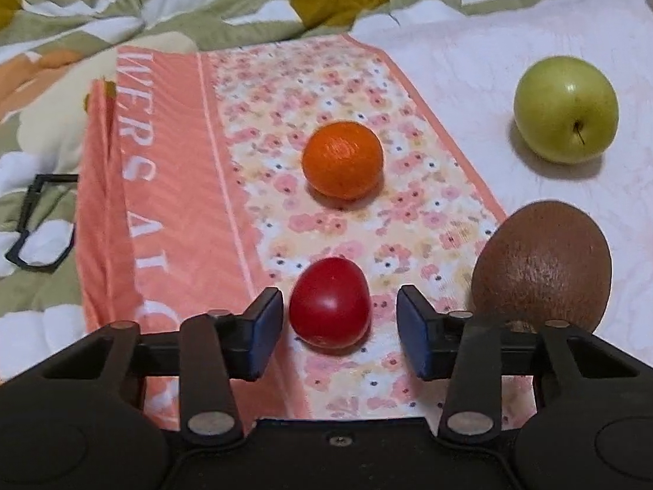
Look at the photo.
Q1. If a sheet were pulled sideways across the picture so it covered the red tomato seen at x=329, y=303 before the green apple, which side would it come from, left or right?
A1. left

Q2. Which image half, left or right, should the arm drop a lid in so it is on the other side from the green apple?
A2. left

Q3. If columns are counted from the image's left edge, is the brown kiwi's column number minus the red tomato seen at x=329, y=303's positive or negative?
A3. positive

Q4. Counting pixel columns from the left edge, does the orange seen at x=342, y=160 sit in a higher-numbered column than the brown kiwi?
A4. no

